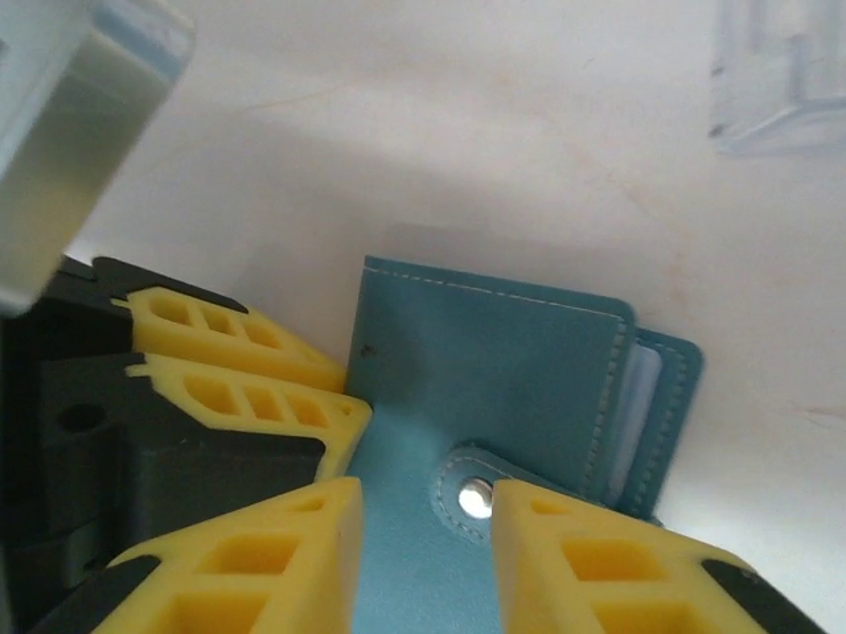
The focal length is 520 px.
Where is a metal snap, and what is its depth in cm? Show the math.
Pixel: (472, 498)
Edges: (475, 478), (475, 518)
Apparent size = 518 - 478 = 40 px
True size ≈ 1.0 cm
Depth = focal length × true size / apparent size = 520 × 1.0 / 40 = 13.0 cm
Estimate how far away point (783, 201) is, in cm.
11.6
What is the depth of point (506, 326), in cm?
11.9
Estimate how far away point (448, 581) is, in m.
0.134
